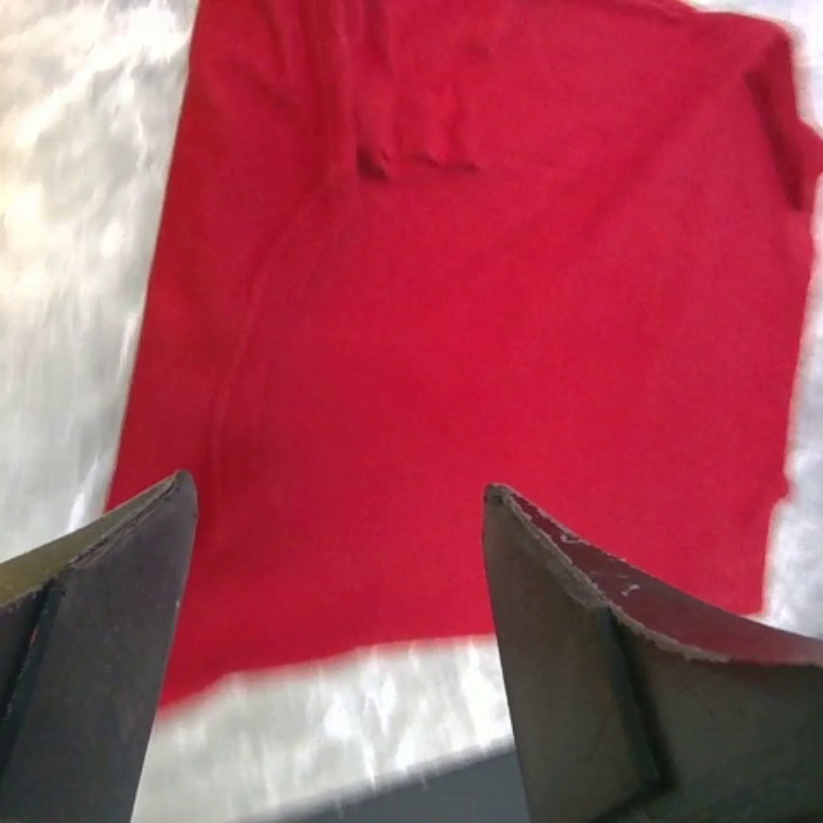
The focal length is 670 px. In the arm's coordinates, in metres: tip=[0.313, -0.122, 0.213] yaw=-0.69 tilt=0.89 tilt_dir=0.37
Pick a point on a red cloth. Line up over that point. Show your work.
Red cloth: at (487, 240)
Where the gripper would land: (142, 403)
Offset right in the picture ≈ 0.205 m
Offset up in the picture ≈ 0.088 m
Picture right, in the arm's axes = (cos(yaw), sin(yaw)) = (cos(-0.69), sin(-0.69)) = (0.771, -0.637)
Picture up, in the arm's axes = (-sin(yaw), cos(yaw)) = (0.637, 0.771)
Move = offset right * picture right + offset up * picture up = 0.205 * (0.771, -0.637) + 0.088 * (0.637, 0.771) = (0.214, -0.063) m
Target = tip + move = (0.313, -0.122) + (0.214, -0.063) = (0.527, -0.185) m
Distance to move = sqrt(0.214^2 + (-0.063)^2) = 0.223 m
Already lined up (within 0.02 m)? 0.223 >= 0.02, so no
